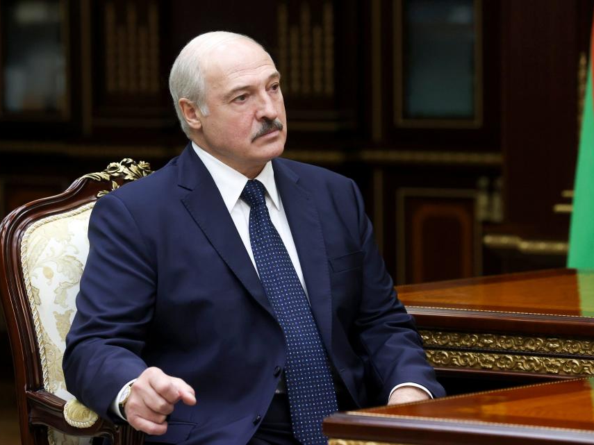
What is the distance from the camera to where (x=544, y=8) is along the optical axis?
8.79m

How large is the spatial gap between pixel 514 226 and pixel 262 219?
4.34m

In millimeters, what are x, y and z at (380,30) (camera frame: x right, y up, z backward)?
(392, 901, -11953)

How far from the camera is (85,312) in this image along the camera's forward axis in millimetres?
4422

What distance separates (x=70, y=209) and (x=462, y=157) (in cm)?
647

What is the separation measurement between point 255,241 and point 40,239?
526 mm

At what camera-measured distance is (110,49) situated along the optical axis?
12.6 metres

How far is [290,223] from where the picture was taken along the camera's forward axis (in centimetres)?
478

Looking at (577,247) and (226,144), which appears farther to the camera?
(577,247)

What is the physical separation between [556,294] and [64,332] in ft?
3.77

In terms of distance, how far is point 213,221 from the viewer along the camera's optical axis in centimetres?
463

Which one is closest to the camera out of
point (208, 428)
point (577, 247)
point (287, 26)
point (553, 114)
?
point (208, 428)

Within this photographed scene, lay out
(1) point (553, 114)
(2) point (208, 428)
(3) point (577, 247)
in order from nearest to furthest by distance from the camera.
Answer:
1. (2) point (208, 428)
2. (3) point (577, 247)
3. (1) point (553, 114)

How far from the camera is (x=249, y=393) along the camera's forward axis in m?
4.47

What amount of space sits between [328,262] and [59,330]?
567 mm

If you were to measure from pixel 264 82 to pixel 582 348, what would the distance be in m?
0.83

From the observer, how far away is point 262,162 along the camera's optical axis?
4664mm

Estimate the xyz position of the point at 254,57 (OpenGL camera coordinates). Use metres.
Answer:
(-0.08, 0.30, -4.61)

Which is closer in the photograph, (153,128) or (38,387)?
(38,387)

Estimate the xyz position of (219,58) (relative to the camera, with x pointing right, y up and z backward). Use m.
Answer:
(-0.14, 0.30, -4.59)

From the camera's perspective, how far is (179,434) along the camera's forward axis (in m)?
4.39

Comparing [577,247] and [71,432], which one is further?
[577,247]

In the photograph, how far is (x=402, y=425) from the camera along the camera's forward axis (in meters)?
3.42
